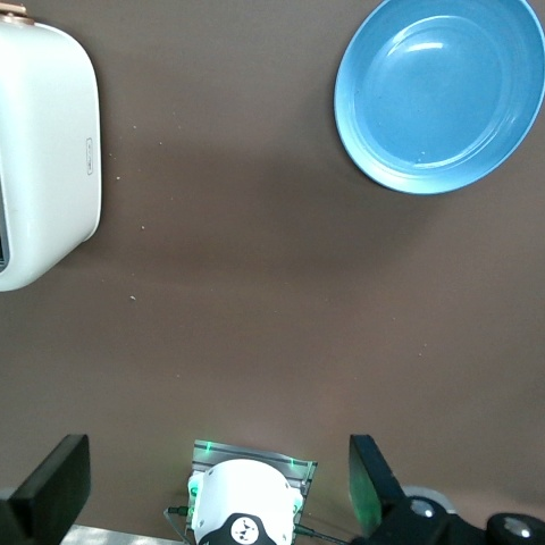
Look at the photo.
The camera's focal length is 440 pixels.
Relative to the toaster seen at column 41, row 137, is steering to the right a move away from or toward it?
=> away from
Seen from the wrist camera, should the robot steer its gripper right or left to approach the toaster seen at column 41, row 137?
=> left
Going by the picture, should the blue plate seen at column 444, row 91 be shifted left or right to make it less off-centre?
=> left
